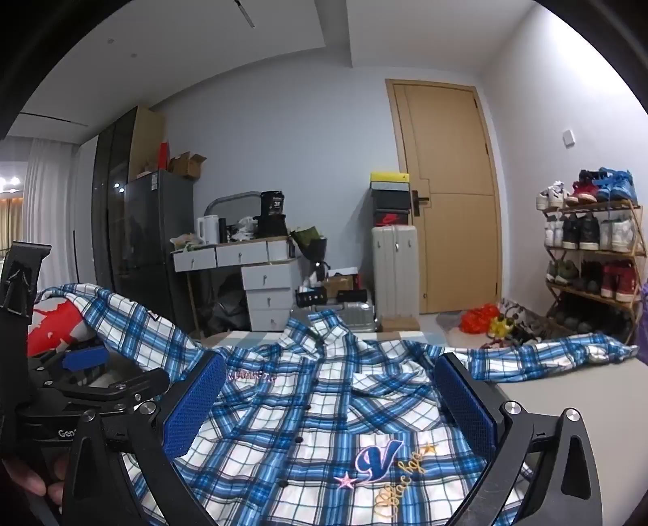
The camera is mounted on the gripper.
1. Need depth of the spot at column 417, row 454 from the camera.
About 0.8 feet.
2. The spot at column 271, row 234 is less than 2.3 feet from camera, true? Reply YES or NO.
NO.
3. Distance from camera: which is greater, the spot at column 235, row 322 or the spot at column 278, row 386?
The spot at column 235, row 322.
